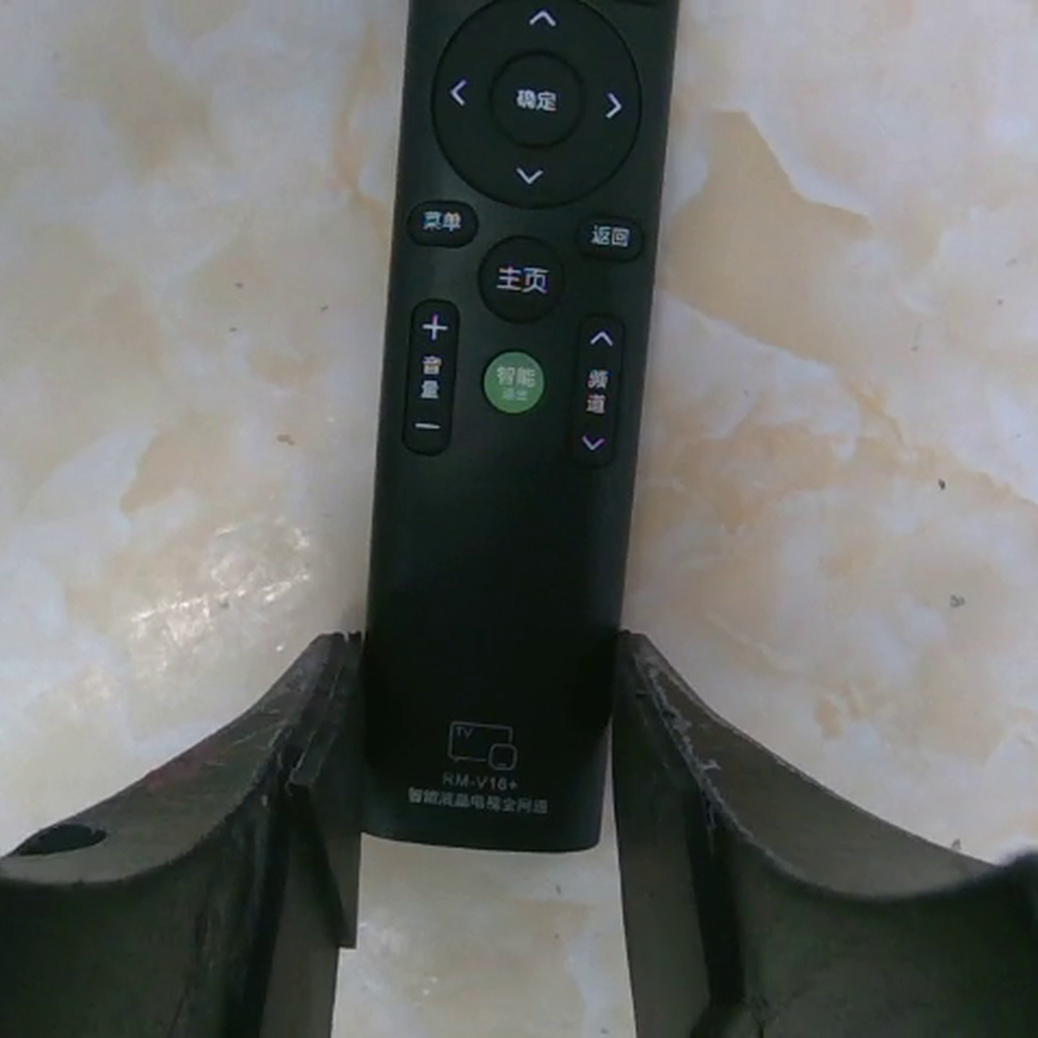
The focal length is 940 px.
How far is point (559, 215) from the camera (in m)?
0.134
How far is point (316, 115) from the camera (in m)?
0.145
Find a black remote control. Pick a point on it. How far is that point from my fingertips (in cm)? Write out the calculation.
Where the fingertips would meet: at (490, 654), depth ≈ 14.9 cm
Black remote control: at (537, 74), depth ≈ 13.1 cm
Forward = object depth - fingertip depth = 13.1 - 14.9 = -1.8 cm
Right of the fingertips ≈ 0.7 cm
Down from the fingertips ≈ -8.4 cm
Straight-line distance = √(forward² + right² + down²) = √((-1.8)² + 0.7² + (-8.4)²) = 8.6 cm
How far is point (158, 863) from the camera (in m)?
0.063
